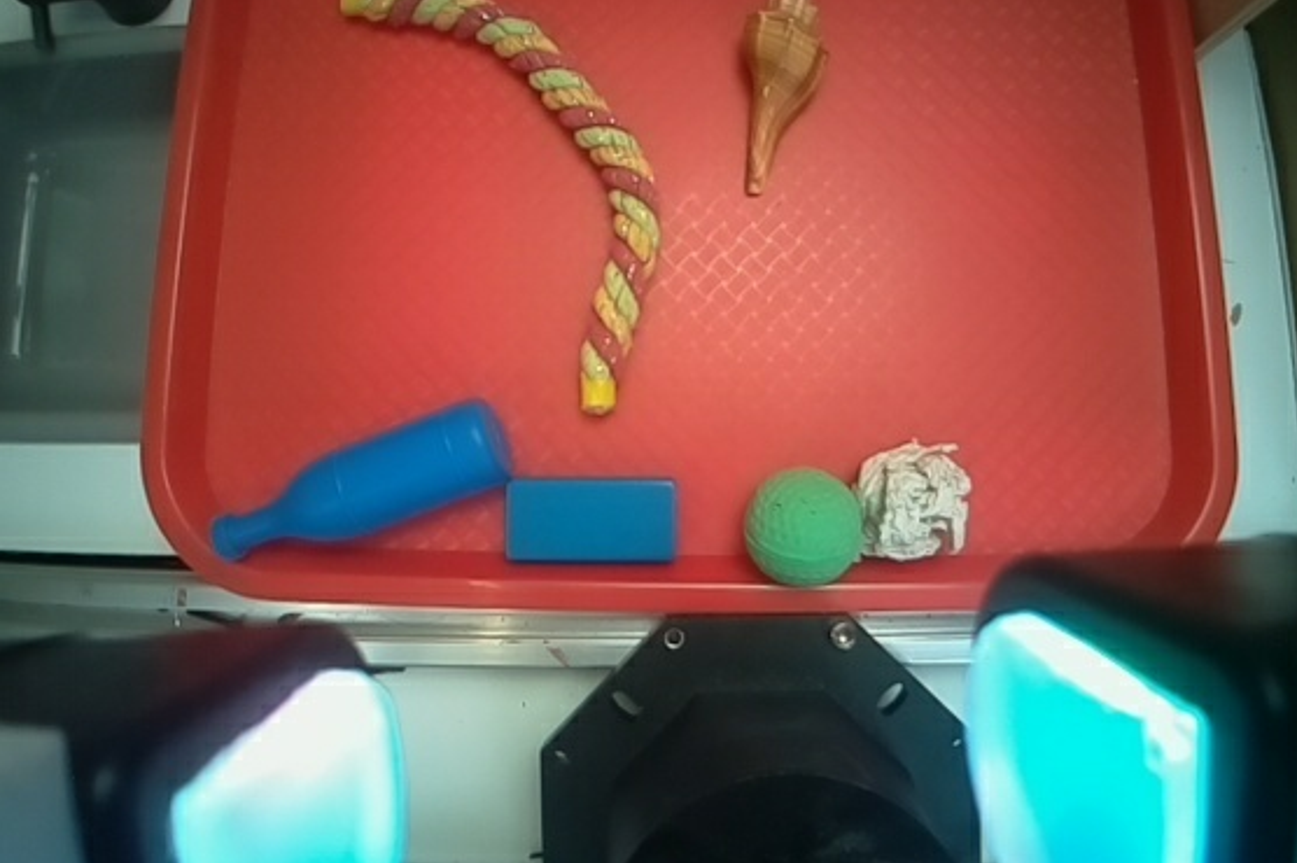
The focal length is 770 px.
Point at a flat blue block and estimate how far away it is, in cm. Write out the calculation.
Location: (593, 521)
Endpoints: (507, 521), (677, 521)
Span in the image = 677 − 507 = 170 px
Actual span ≈ 6.2 cm
Depth = focal length × actual span / span in the image = 770 × 6.2 / 170 = 28.1 cm
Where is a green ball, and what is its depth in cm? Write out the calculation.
Location: (805, 525)
Endpoints: (804, 469), (804, 586)
Span in the image = 586 − 469 = 117 px
Actual span ≈ 4.1 cm
Depth = focal length × actual span / span in the image = 770 × 4.1 / 117 = 27.0 cm
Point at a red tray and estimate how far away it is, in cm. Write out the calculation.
Location: (1172, 255)
Endpoints: (162, 235), (1214, 235)
Span in the image = 1214 − 162 = 1052 px
Actual span ≈ 41.6 cm
Depth = focal length × actual span / span in the image = 770 × 41.6 / 1052 = 30.4 cm
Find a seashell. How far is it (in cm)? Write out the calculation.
Location: (780, 78)
Endpoints: (752, 85), (818, 84)
Span in the image = √((818 − 752)² + (85 − 84)²) = 66 px
Actual span ≈ 2.7 cm
Depth = focal length × actual span / span in the image = 770 × 2.7 / 66 = 31.5 cm
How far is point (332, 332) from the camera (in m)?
0.302
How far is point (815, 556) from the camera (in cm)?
26.7
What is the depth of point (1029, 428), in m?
0.302
